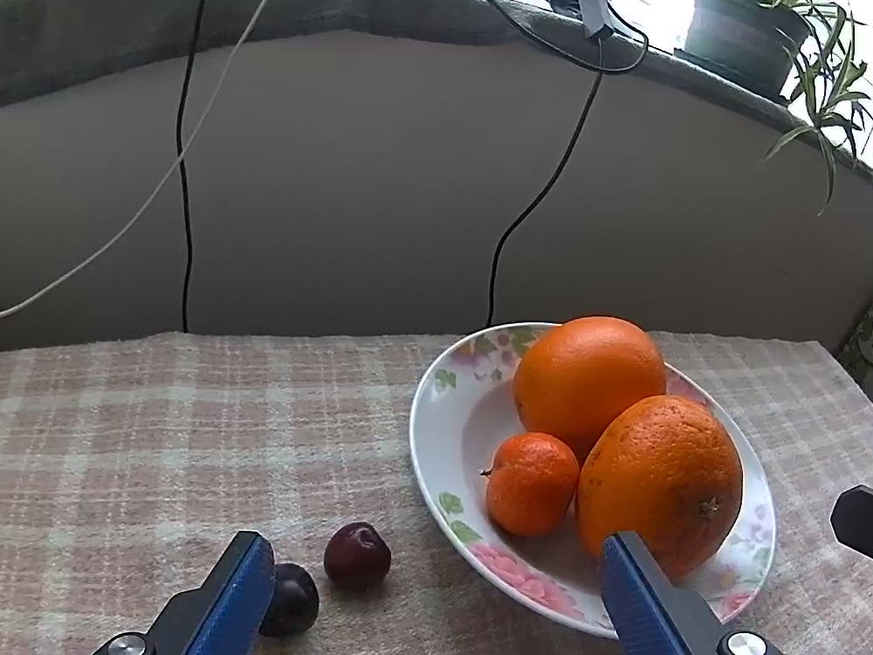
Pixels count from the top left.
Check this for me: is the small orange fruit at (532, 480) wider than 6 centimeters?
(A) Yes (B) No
B

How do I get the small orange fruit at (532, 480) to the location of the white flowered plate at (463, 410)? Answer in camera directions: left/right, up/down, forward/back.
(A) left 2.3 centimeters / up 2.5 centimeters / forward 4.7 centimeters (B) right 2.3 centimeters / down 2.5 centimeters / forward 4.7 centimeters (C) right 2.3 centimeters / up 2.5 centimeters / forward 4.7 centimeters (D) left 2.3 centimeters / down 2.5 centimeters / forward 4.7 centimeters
A

